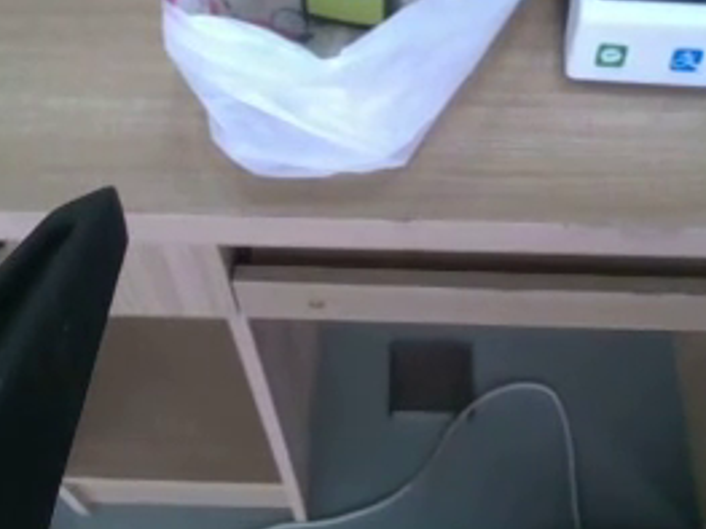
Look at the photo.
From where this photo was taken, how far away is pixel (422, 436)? 112.5 centimetres.
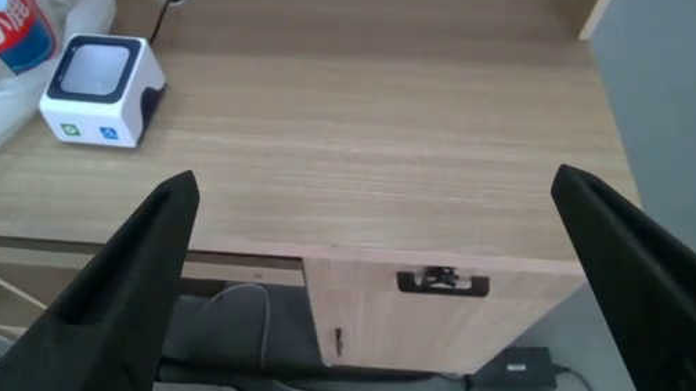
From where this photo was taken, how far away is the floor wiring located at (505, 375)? 100.8 centimetres.
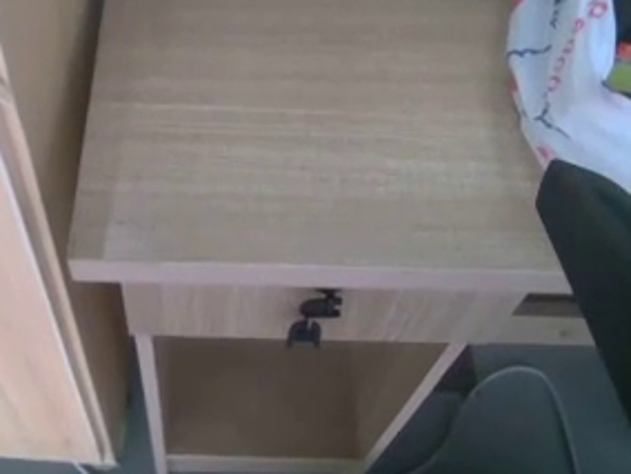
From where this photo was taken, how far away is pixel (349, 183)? 49.5 centimetres.
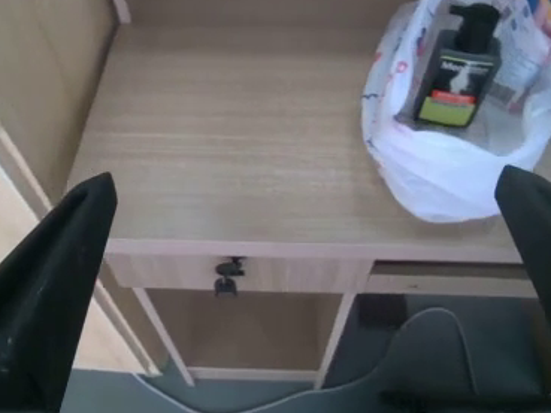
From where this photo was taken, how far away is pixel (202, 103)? 54.4 centimetres.
